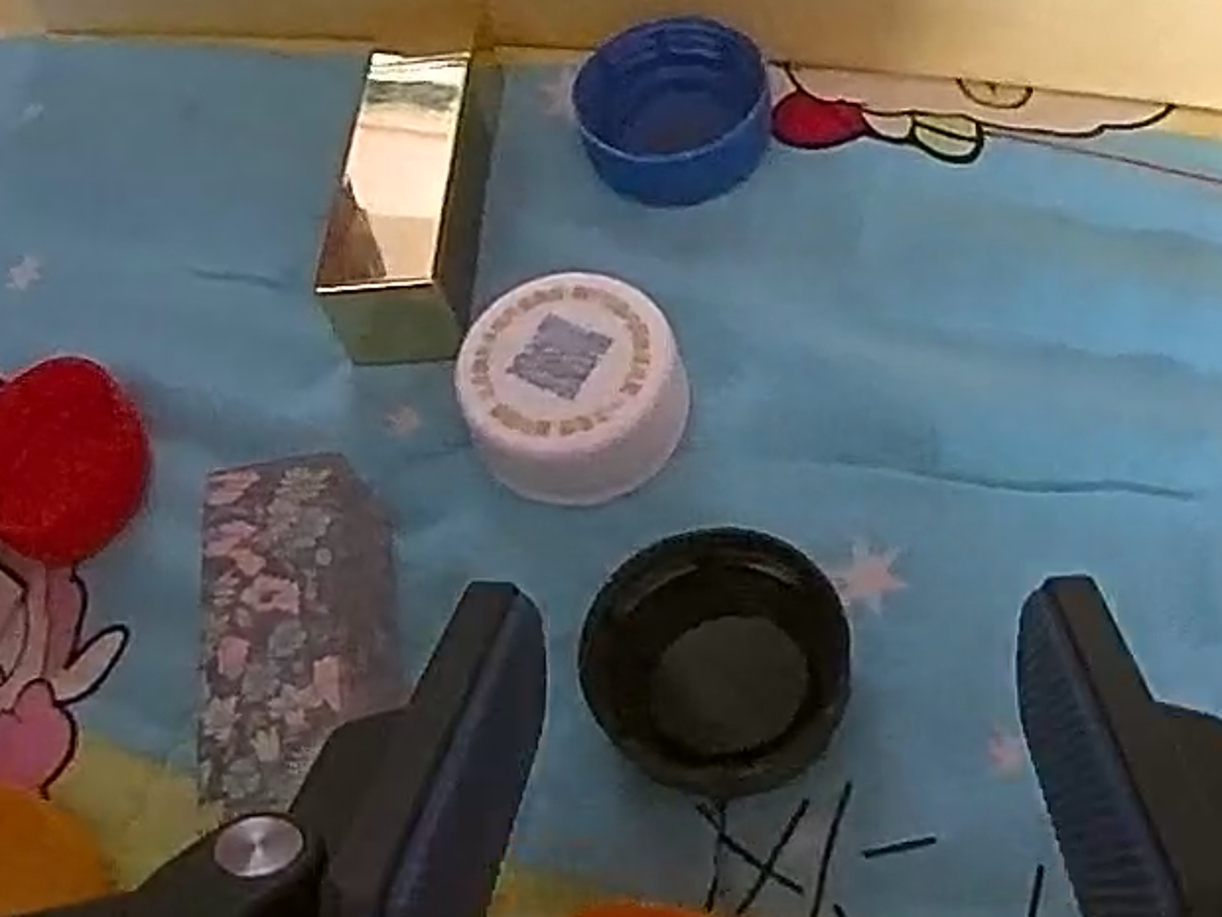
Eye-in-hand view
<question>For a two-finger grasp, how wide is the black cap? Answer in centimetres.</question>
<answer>Roughly 3 centimetres.</answer>
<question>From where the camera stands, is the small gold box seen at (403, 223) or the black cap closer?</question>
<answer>The black cap.</answer>
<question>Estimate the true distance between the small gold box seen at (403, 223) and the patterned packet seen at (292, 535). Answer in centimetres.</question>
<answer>Roughly 5 centimetres.</answer>
